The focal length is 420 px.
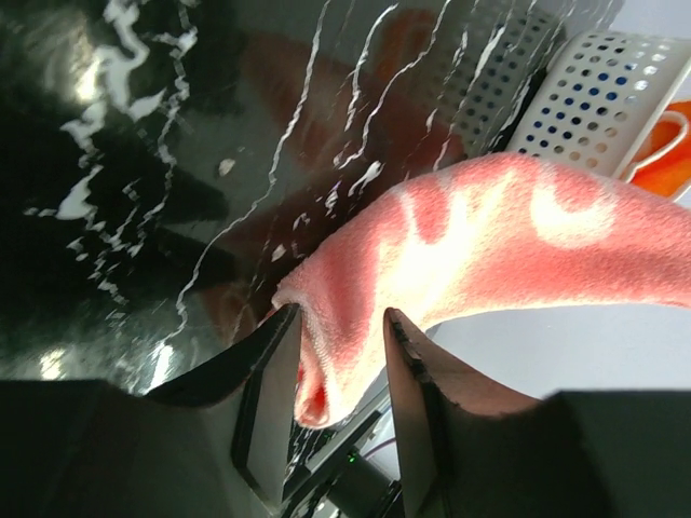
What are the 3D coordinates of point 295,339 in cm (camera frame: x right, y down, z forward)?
(-1.6, 2.4, 13.3)

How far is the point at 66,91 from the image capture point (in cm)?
6.9

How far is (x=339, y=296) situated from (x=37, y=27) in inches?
4.46

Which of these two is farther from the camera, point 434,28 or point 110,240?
point 434,28

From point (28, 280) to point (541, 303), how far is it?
0.207m

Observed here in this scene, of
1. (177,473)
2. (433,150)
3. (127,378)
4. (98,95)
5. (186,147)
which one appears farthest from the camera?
(433,150)

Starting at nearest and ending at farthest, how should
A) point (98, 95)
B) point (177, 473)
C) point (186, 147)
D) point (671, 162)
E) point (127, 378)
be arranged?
point (177, 473), point (98, 95), point (186, 147), point (127, 378), point (671, 162)

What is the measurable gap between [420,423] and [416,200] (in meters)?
0.117

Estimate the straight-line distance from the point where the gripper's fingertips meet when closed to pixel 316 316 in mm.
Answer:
9

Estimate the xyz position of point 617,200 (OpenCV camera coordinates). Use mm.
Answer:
(116, -27, 180)

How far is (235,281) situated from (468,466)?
3.98 inches

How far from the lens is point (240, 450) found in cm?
6.9

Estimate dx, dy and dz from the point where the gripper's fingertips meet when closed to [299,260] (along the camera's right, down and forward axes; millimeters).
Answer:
(-17, -20, 19)

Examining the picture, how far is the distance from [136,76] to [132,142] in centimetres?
1.3

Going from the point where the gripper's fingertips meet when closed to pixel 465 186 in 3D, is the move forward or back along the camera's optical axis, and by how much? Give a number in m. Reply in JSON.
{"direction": "forward", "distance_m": 0.034}

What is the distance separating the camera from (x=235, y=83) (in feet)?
0.316

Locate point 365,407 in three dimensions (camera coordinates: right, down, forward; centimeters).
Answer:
(2.2, 17.6, 51.2)

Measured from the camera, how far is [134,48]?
74 millimetres

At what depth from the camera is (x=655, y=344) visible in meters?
0.593

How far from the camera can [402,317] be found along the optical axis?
5.08 inches

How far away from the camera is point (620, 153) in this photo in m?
0.284

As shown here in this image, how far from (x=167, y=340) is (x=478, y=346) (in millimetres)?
669

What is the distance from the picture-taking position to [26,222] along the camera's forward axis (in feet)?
0.245

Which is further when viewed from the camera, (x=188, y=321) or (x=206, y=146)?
(x=188, y=321)

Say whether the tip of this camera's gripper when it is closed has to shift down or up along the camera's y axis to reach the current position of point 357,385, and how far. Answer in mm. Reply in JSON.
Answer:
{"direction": "down", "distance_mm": 30}

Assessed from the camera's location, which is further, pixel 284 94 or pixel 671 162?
pixel 671 162

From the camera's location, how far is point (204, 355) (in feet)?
0.483
